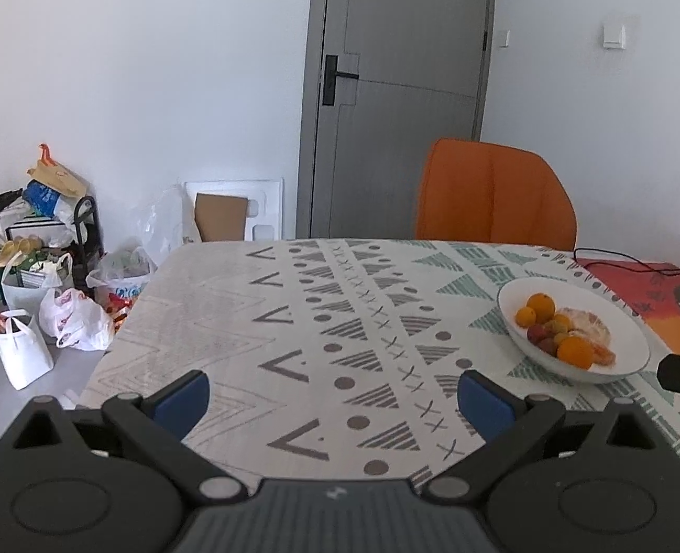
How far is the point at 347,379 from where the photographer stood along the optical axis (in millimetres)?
340

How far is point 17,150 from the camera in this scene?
1364 mm

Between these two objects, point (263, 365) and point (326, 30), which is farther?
point (326, 30)

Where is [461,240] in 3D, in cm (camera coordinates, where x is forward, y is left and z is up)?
(88.2, -28.4, 8.5)

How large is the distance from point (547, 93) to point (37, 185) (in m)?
2.208

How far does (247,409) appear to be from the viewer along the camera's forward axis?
29.5cm

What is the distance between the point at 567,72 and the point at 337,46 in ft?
3.173

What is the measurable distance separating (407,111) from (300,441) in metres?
1.707

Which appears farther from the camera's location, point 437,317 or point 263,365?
point 437,317

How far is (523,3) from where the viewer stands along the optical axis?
1259 millimetres

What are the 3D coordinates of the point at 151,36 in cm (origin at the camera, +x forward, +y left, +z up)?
(131.9, 81.8, 105.3)

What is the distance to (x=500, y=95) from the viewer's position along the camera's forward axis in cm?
156.7

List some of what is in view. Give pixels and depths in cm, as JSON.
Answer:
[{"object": "orange chair", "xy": [494, 194], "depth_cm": 92.9}]

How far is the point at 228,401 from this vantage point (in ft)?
0.982

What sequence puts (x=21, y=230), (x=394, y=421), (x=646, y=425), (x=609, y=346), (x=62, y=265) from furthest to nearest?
(x=21, y=230) → (x=62, y=265) → (x=609, y=346) → (x=394, y=421) → (x=646, y=425)

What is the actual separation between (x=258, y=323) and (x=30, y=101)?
187.9 centimetres

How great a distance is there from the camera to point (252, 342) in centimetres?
37.4

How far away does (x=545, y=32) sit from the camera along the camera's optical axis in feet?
3.866
